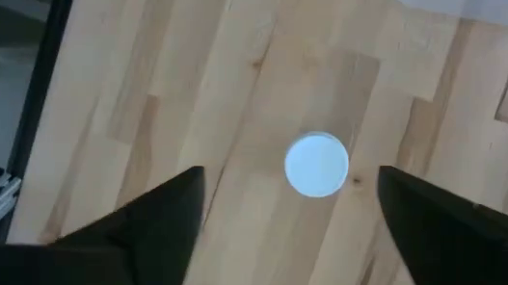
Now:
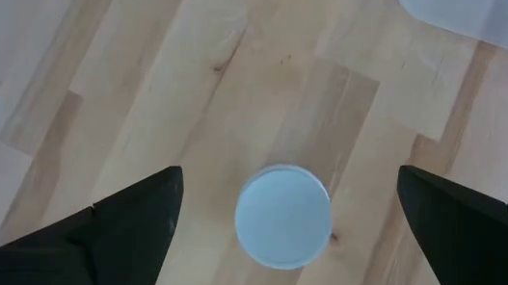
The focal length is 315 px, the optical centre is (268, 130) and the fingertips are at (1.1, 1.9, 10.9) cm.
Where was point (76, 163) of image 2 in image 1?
[162, 147]
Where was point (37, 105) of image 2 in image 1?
[128, 107]
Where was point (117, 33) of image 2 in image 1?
[176, 46]
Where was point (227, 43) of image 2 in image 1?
[261, 44]
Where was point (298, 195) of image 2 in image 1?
[326, 152]
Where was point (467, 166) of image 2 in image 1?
[455, 118]
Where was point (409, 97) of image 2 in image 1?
[405, 69]
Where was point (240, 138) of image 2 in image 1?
[279, 115]
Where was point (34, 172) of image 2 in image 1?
[134, 157]
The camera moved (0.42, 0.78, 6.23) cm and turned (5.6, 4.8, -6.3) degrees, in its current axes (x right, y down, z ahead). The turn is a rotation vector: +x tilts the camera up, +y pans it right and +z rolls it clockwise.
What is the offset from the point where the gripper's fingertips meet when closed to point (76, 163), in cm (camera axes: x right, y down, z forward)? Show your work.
Match in image 1: (162, 147)
Lens distortion: small
Without the rotation = (162, 147) rotated by (-5.6, -4.8, 6.3) degrees = (128, 165)
Shift in x = 128 - 76 = 52 px
Pixels from centre = 128 - 268 = -140 px
Depth = (focal length · move right - pixels from centre · move ahead) / shift = (315 · 0.42 - (-140) · 6.23) / 52 = (132.3 - (-872.2)) / 52 = 1004.5 / 52 = 19.3 cm
Right of the camera = (x - centre x) · depth / focal length = (76 - 268) · 19.3 / 315 = -11.8 cm
Down from the camera = (y - centre y) · depth / focal length = (163 - 130) · 19.3 / 315 = 2.0 cm
Offset = (right, down, depth) - fingertips = (-11.8, 2.0, 19.3) - (1.1, 1.9, 10.9) = (-12.9, 0.1, 8.4) cm
Would the fingertips close on that exact spot? no
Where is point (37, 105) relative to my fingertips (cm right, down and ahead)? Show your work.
Match in image 1: (128, 107)
Lens distortion: small
Without the rotation = (128, 107) rotated by (-5.6, -4.8, 6.3) degrees = (98, 120)
Shift in x = 98 - 37 = 61 px
Pixels from centre = 98 - 268 = -170 px
Depth = (focal length · move right - pixels from centre · move ahead) / shift = (315 · 0.42 - (-170) · 6.23) / 61 = (132.3 - (-1059.1)) / 61 = 1191.4 / 61 = 19.5 cm
Right of the camera ≈ -14.6 cm
Down from the camera ≈ -1.6 cm
Offset = (right, down, depth) - fingertips = (-14.6, -1.6, 19.5) - (1.1, 1.9, 10.9) = (-15.7, -3.5, 8.6) cm
Would the fingertips close on that exact spot? no
